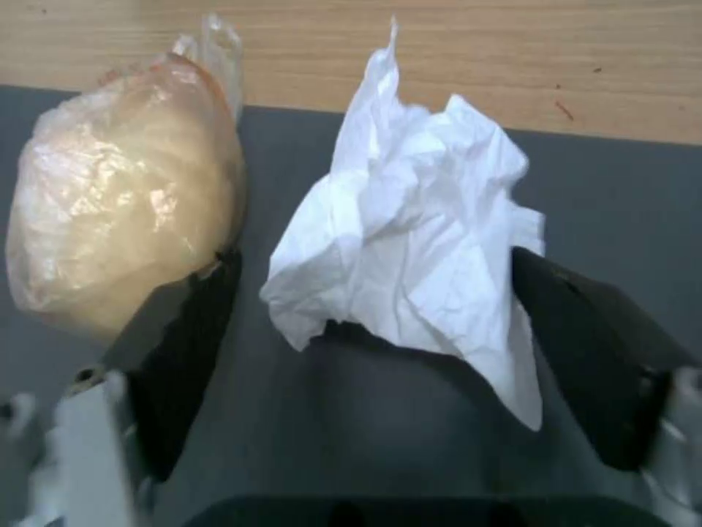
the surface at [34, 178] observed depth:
5 inches
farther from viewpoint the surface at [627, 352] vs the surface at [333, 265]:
The surface at [333, 265]
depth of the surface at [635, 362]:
3 inches
